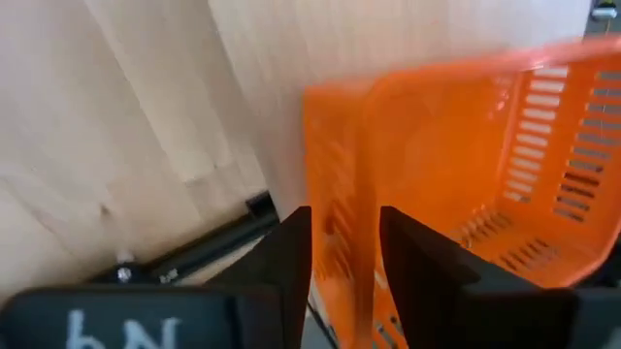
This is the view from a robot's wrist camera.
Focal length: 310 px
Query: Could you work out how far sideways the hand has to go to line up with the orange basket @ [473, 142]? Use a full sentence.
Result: The sideways correction needed to align the end effector with the orange basket @ [473, 142] is 0.11 metres right.
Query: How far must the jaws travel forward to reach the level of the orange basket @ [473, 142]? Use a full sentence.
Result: In the gripper's forward direction, the gap from the tips to the orange basket @ [473, 142] measures 0.13 metres.
